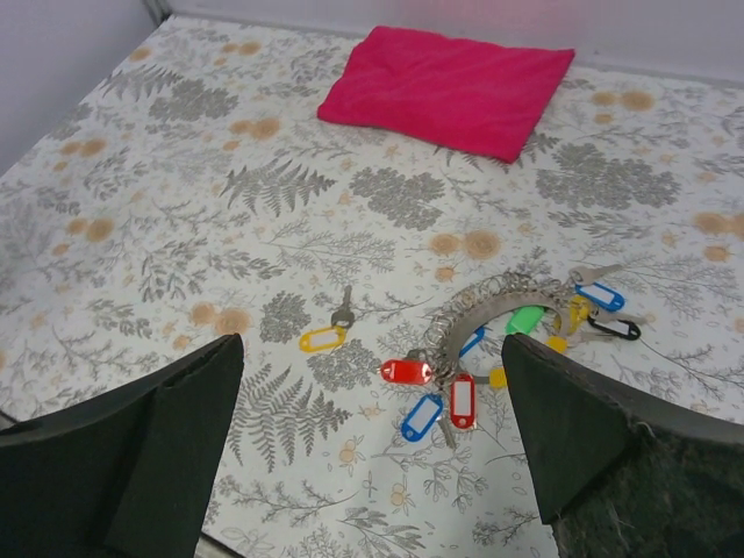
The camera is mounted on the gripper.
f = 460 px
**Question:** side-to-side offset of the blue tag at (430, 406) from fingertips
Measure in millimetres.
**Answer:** 50 mm right

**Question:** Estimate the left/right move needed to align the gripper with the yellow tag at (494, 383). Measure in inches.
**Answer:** 4.3 in right

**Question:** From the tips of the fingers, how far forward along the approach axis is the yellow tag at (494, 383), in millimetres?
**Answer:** 118 mm

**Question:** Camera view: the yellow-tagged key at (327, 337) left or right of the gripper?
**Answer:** left

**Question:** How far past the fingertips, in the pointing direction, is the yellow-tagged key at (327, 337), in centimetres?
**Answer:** 17.7 cm

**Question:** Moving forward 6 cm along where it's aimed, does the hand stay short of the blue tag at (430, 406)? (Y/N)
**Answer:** Y

